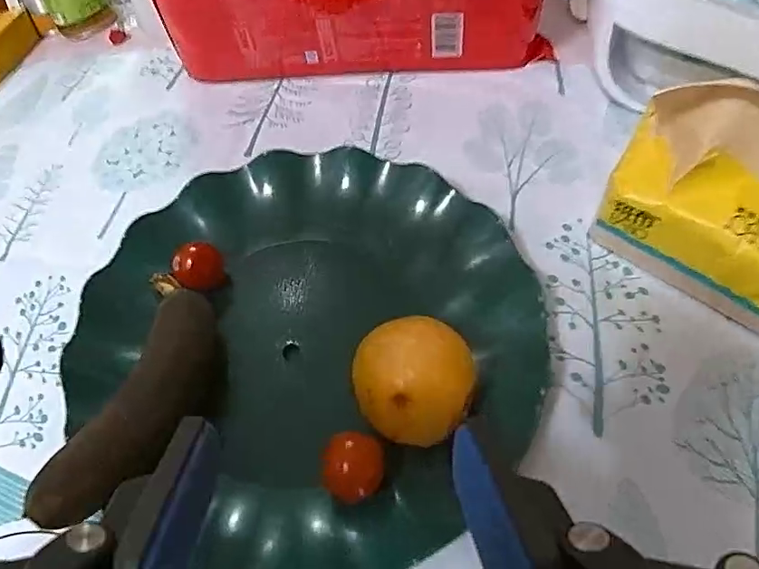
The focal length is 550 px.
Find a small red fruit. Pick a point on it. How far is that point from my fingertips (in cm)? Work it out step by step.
Where the fingertips would meet: at (339, 438), depth ~ 12.9 cm
Small red fruit: at (350, 457), depth ~ 21.9 cm
Ahead = object depth - fingertip depth = 21.9 - 12.9 = 9.0 cm
Right of the fingertips ~ 0.5 cm
Down from the fingertips ~ 3.4 cm
Distance = sqrt(ahead**2 + right**2 + down**2) = sqrt(9.0**2 + 0.5**2 + 3.4**2) = 9.6 cm
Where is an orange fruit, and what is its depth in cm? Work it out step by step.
Location: (415, 371)
Opposite edges: (414, 316), (414, 445)
Size in the image = 445 - 316 = 129 px
Real size ~ 5.3 cm
Distance from the camera = focal length * real size / size in the image = 550 * 5.3 / 129 = 22.6 cm
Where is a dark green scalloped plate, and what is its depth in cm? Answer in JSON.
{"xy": [334, 245], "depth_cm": 30.6}
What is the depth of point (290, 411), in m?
0.26
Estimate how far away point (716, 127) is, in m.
0.21
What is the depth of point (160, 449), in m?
0.23
